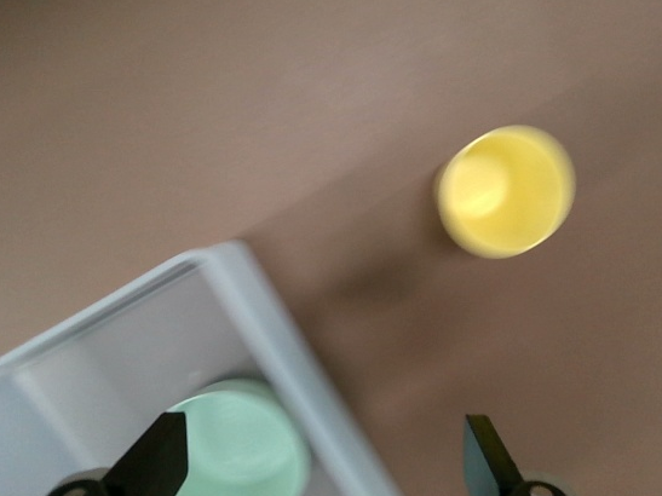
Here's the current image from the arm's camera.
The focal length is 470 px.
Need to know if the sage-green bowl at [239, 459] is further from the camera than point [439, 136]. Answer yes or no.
Yes
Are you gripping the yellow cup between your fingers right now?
No, it isn't gripped.
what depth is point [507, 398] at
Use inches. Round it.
I'd estimate 15 inches.
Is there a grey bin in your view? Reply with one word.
Yes
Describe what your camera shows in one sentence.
A yellow cup sits on a plain brown surface near a grey bin holding a round mint-green container, with dark gripper fingers visible along the bottom edge.
